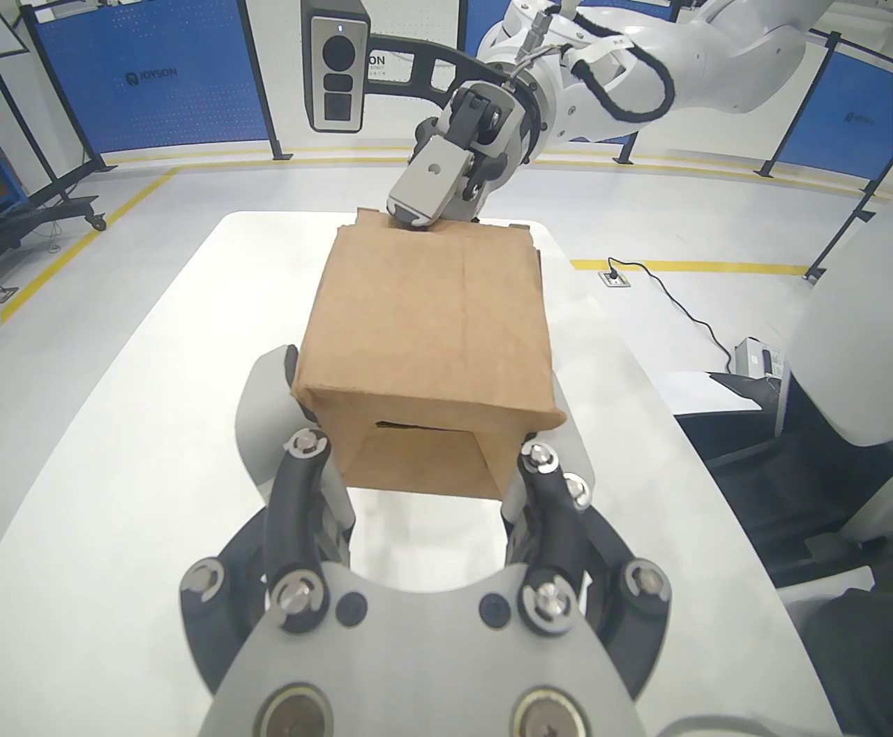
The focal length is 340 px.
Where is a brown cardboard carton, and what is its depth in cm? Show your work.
Position in the image: (426, 354)
Edge pixels: (303, 341), (551, 369)
Span in the image = sqrt((551 - 303)**2 + (369 - 341)**2) = 250 px
Physical span ~ 7.9 cm
Distance from the camera = focal length * physical span / span in the image = 340 * 7.9 / 250 = 10.7 cm
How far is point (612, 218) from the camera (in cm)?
207.6
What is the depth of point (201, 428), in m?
0.30
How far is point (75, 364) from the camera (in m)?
1.17
